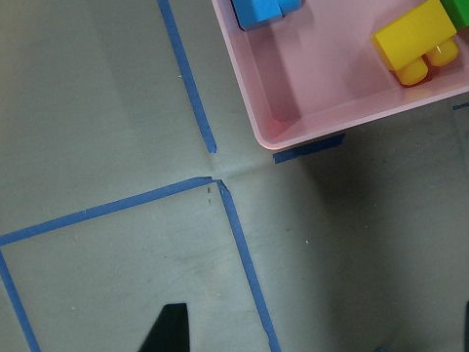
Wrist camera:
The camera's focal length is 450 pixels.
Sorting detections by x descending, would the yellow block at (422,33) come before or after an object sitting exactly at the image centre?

before

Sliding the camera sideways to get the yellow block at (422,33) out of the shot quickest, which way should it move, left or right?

left

